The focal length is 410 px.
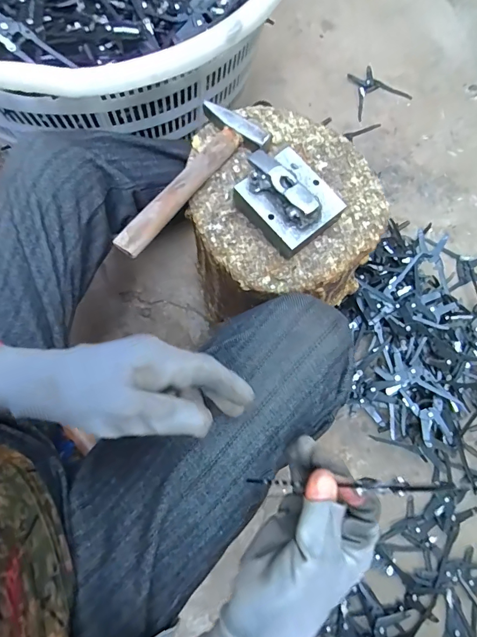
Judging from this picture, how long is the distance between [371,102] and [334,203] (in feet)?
2.138

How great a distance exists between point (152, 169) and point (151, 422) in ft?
1.408

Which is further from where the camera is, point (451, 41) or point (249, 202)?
point (451, 41)

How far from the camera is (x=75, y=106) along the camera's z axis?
1.750 feet

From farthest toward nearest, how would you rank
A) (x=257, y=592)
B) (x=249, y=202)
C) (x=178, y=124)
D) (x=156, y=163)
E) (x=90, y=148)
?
(x=178, y=124) → (x=156, y=163) → (x=90, y=148) → (x=249, y=202) → (x=257, y=592)

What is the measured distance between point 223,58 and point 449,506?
77.5cm

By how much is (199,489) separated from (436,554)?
1.742ft

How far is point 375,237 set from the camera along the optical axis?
1.520 ft

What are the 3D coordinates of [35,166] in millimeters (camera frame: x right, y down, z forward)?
(-227, -171, 455)

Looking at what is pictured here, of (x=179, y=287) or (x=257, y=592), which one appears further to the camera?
(x=179, y=287)

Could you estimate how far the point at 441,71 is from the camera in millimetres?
945

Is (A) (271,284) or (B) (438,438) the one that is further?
(B) (438,438)

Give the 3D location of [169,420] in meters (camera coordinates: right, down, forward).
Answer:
(-0.043, 0.063, 0.254)

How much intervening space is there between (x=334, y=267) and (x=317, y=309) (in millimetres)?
112

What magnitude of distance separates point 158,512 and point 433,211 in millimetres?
790

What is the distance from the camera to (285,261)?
1.451 ft

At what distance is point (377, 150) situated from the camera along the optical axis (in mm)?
880

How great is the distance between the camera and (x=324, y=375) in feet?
1.118

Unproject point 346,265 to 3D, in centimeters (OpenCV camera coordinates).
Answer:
(12.2, -6.1, 45.5)

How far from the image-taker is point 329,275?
1.467 ft

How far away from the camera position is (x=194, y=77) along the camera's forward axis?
56.0 cm

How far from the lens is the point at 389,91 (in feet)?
3.063

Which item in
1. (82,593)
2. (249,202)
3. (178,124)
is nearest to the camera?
(82,593)
